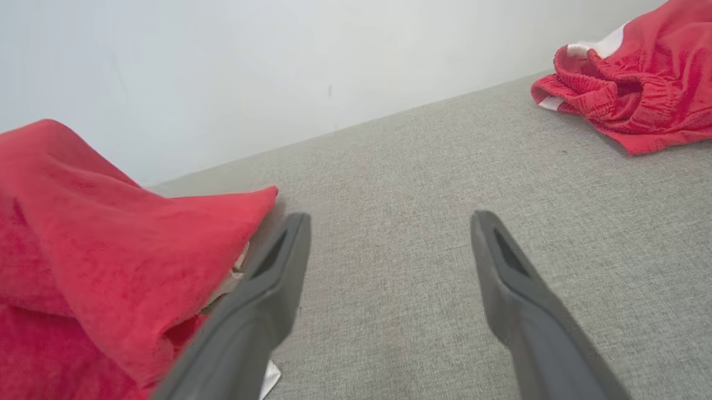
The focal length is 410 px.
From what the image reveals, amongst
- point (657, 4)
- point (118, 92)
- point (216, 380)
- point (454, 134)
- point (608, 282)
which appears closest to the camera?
point (216, 380)

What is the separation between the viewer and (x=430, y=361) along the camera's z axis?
177 mm

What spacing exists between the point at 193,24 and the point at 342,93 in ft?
0.681

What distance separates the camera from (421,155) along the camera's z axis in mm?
312

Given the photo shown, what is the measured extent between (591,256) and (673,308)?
1.61 inches

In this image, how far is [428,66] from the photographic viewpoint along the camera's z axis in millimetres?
540

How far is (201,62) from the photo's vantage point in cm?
55.6

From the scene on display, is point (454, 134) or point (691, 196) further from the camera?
point (454, 134)

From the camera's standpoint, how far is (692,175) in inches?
8.01

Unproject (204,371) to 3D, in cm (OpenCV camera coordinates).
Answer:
(-2.4, 2.7, 6.8)

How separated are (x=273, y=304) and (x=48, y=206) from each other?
0.446ft

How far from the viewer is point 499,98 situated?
36.4 cm

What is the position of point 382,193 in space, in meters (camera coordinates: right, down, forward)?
(0.019, -0.004, 0.283)

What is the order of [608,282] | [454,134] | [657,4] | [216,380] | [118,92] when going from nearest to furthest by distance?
[216,380]
[608,282]
[454,134]
[657,4]
[118,92]

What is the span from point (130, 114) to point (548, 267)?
1.979 feet

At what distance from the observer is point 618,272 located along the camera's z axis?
0.578 feet

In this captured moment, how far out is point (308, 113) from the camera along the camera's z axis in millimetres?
588

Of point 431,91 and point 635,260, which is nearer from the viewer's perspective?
point 635,260

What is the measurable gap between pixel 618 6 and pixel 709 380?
52.0 centimetres

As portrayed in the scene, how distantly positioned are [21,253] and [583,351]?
0.203 m

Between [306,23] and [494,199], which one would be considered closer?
[494,199]

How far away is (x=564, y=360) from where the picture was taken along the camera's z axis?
0.218ft

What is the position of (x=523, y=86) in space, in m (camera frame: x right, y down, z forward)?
(0.165, -0.111, 0.375)
